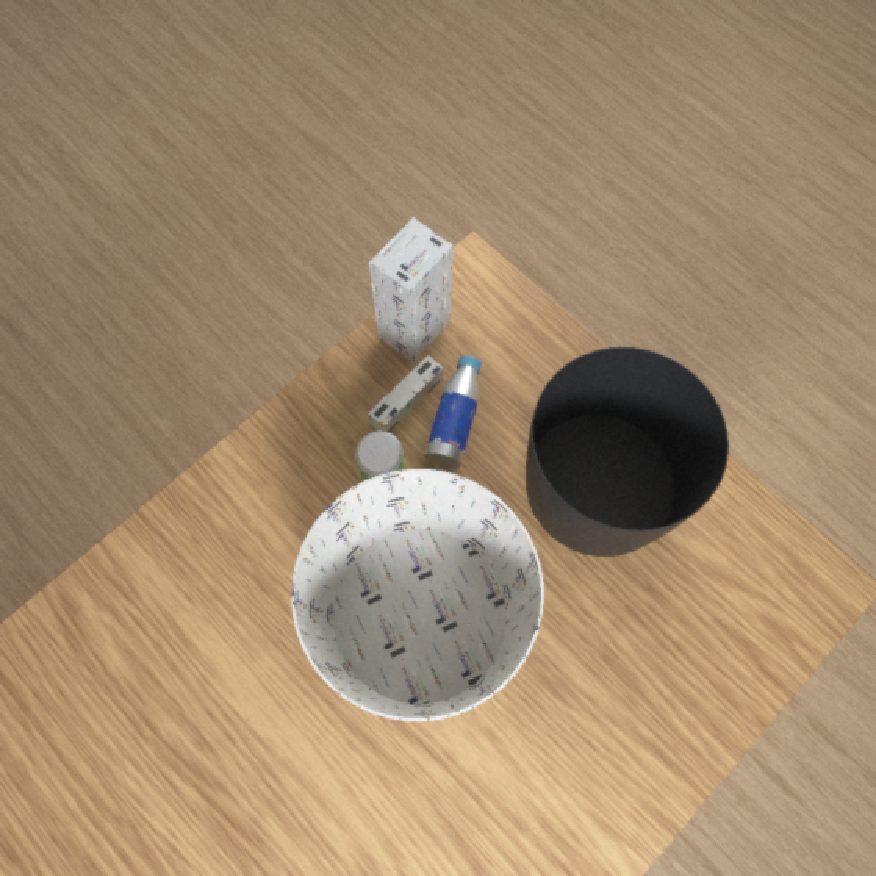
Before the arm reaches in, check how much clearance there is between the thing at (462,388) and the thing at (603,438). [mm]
77 mm.
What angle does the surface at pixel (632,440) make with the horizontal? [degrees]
0°.
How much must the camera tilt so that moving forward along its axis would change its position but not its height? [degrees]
69°.
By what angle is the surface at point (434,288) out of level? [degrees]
90°.
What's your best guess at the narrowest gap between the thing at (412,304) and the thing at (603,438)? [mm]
184 mm.
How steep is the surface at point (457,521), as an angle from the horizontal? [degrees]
80°.
